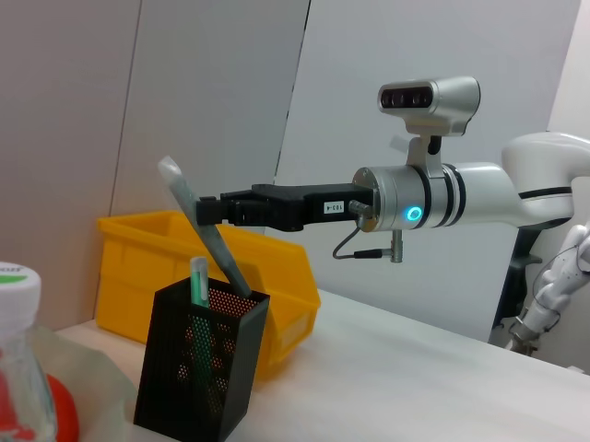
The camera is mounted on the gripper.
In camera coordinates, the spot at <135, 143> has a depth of 62.1 cm.
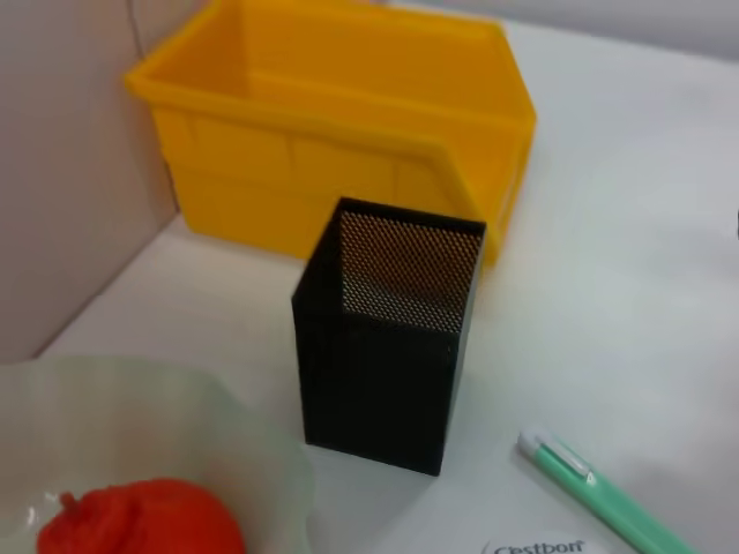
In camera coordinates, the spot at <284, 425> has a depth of 37.8 cm.
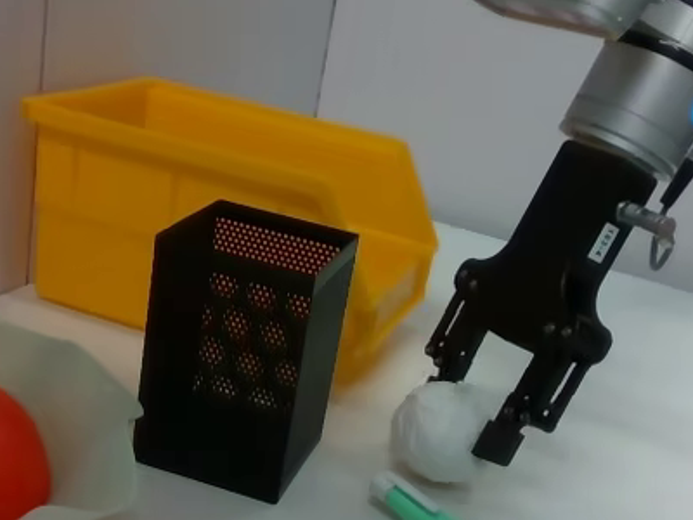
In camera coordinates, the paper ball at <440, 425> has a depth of 49.1 cm.
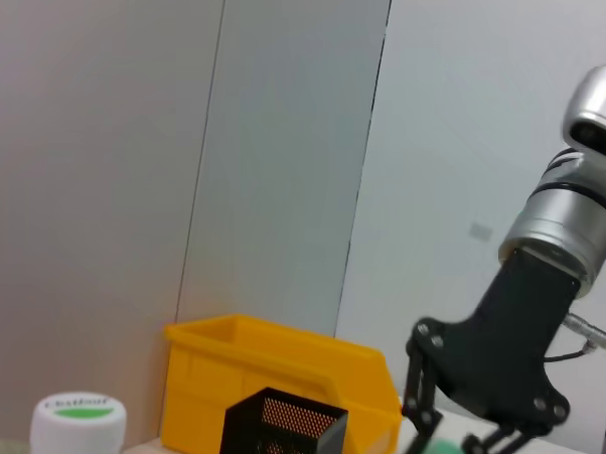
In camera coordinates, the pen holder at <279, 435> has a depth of 42.2 cm.
